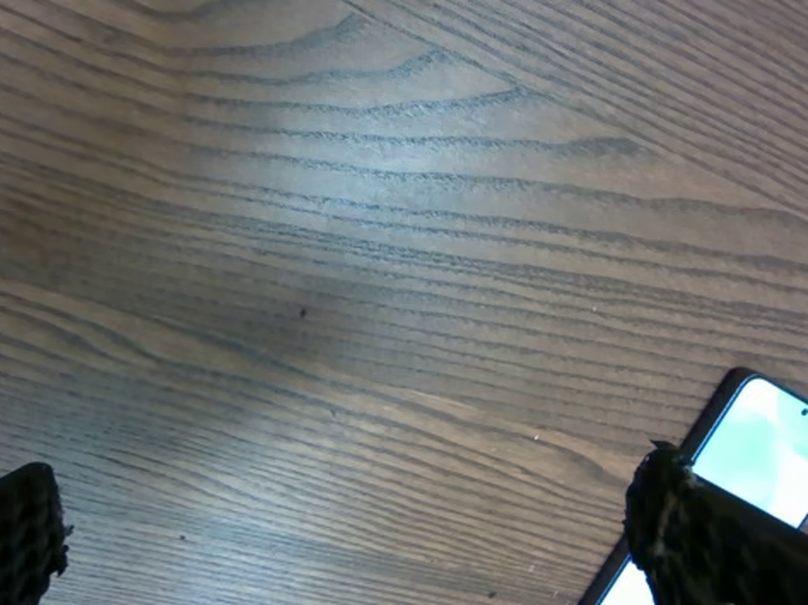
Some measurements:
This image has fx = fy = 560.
Am I to the right of the lit phone near x=772, y=452, meaning I should slide left? (Y/N) N
Along the tool's pointing axis, how far past the tip is the lit phone near x=772, y=452 (cm)? Round it. About 12 centimeters
